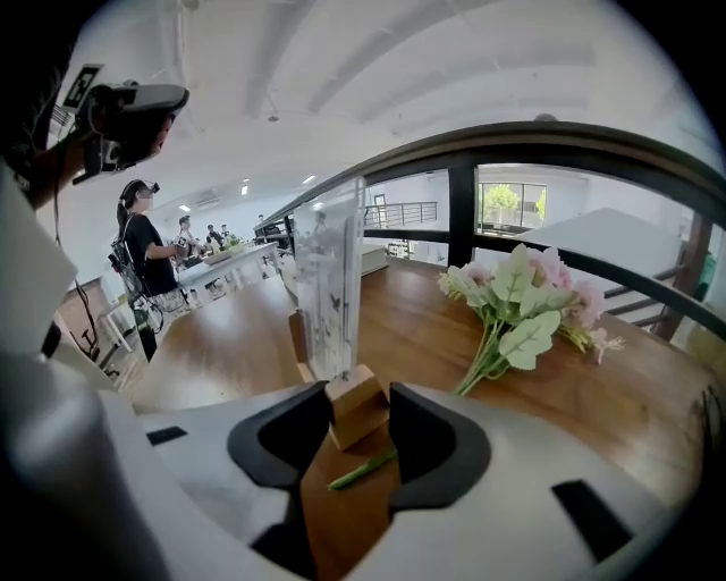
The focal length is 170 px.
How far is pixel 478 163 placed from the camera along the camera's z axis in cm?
24.6

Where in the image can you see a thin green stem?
[363,469]

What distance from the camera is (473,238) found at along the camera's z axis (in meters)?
0.32

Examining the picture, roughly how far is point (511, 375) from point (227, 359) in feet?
1.01

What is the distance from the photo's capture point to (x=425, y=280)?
0.29 meters

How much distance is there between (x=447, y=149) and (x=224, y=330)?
545 millimetres

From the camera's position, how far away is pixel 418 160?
32.8cm

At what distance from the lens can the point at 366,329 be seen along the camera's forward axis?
0.20 metres

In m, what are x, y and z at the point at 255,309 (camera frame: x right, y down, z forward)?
(-0.208, 0.027, 0.299)

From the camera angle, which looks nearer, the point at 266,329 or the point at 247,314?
the point at 266,329

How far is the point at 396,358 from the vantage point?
0.507 feet

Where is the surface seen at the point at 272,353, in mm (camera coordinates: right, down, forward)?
(-109, 70, 186)

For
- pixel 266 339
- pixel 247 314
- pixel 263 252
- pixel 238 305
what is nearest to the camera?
pixel 266 339

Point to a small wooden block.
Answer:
(357, 405)

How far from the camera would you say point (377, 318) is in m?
0.22

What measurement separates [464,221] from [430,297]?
217 millimetres

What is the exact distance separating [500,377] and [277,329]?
26.4 centimetres

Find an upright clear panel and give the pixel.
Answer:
[332,291]

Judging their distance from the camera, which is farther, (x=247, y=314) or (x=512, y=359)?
(x=247, y=314)

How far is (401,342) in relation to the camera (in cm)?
17.2
